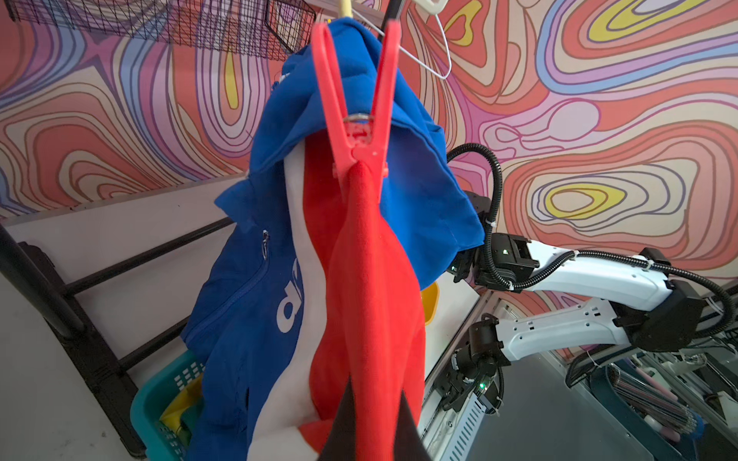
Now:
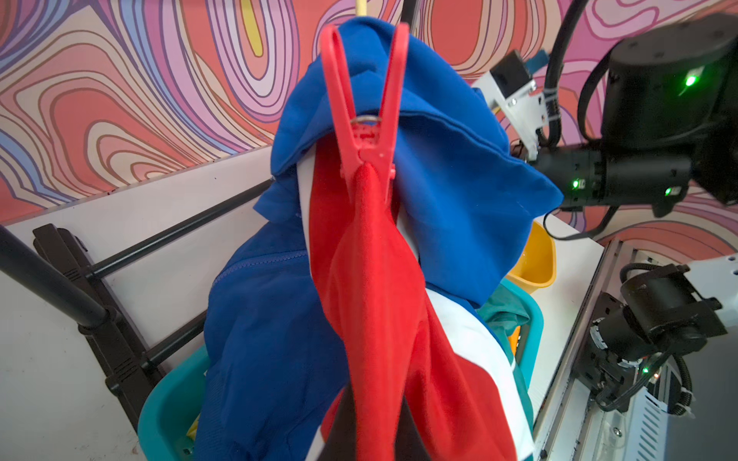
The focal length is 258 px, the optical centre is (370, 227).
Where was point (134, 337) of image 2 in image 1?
[107, 347]
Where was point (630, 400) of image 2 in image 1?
[463, 404]
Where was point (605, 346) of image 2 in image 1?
[457, 368]
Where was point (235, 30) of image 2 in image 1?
[217, 89]
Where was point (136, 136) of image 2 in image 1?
[109, 163]
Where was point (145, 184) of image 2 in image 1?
[111, 203]
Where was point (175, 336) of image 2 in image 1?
[143, 348]
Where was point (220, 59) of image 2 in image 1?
[199, 109]
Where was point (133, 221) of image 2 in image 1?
[99, 241]
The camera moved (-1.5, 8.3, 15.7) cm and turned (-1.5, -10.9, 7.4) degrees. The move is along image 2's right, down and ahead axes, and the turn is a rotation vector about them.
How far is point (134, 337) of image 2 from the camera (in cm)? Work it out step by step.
In image 1: (107, 347)
Lens distortion: small
Corrected for the turn = (107, 347) rotated by (1.5, 10.9, -7.4) degrees = (207, 347)
Shift in x = 207 - 134 = 73 px
Pixels from centre = 207 - 370 = -163 px
Depth = (focal length * move right - pixels from centre * move ahead) / shift = (258 * (-1.5) - (-163) * 15.7) / 73 = (-387 - (-2559.1)) / 73 = 2172.1 / 73 = 29.8 cm
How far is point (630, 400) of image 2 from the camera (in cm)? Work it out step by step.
In image 1: (463, 404)
Lens distortion: small, but non-square pixels can throw off triangulation
Estimated depth: about 36.8 cm
